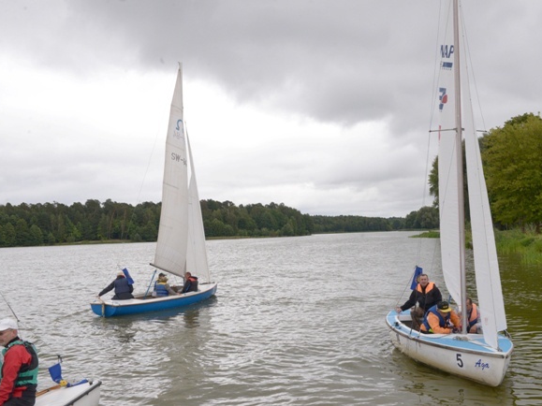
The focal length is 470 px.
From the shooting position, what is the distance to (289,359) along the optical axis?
1291 cm

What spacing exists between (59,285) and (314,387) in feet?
92.3

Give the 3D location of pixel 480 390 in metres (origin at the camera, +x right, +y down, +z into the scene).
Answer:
(4.30, 3.85, 9.52)

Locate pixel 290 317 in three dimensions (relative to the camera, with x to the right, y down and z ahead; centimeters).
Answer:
(80, 466, 1905)

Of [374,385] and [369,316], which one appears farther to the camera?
[369,316]

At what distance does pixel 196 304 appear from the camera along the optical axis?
22.5 meters

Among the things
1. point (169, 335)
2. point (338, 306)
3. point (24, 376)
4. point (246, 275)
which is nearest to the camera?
point (24, 376)

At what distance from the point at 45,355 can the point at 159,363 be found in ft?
13.3

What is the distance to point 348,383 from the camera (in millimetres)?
10763

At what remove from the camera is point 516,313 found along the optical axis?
16875mm

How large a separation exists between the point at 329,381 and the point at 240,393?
6.84 feet

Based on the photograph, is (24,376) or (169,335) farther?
(169,335)

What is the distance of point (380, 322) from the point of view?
17.1m

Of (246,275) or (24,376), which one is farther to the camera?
(246,275)

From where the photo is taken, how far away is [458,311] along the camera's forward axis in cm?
1231

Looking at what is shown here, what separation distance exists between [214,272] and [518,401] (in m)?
33.6

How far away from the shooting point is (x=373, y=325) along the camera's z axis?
16.6 m

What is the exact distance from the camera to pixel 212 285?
24.2 m

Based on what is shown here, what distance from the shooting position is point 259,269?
139 feet

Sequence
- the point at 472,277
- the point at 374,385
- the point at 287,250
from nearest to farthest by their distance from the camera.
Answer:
the point at 374,385 → the point at 472,277 → the point at 287,250

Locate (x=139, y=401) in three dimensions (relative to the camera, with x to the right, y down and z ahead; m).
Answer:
(-2.85, 4.31, 10.23)

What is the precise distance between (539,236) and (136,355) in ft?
126

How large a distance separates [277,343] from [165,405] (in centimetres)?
537
